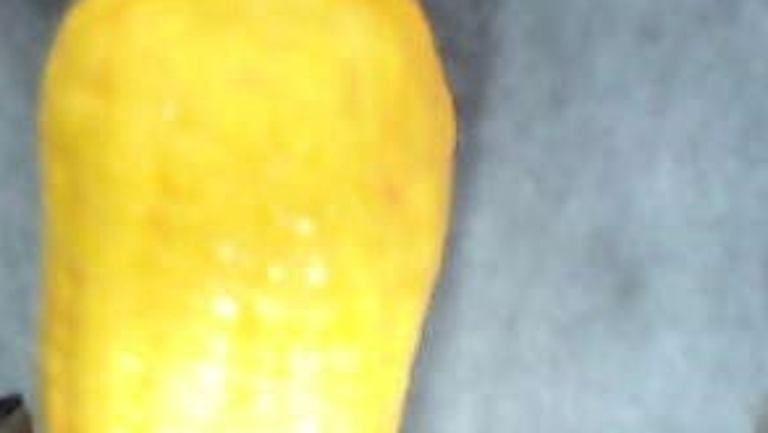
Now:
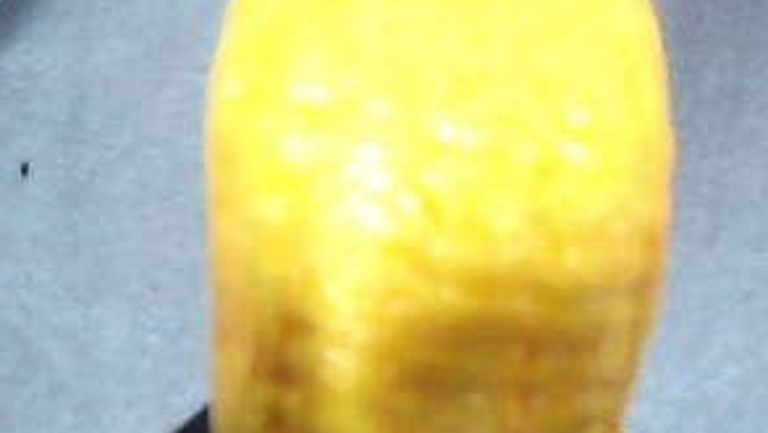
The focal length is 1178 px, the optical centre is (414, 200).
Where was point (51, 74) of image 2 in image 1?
out of view
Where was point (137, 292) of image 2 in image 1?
out of view
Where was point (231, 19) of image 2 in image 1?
moved
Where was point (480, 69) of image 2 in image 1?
moved
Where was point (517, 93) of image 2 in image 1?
moved
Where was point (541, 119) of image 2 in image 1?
moved
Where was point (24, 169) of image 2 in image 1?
out of view
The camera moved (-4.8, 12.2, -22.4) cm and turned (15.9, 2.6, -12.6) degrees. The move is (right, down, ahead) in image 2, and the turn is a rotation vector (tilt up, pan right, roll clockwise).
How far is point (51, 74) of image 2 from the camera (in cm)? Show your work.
Match in image 1: out of view, so can't triangulate
Depth ≈ 37.0 cm
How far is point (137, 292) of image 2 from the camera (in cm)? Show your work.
Match in image 1: out of view, so can't triangulate
Depth ≈ 36.9 cm
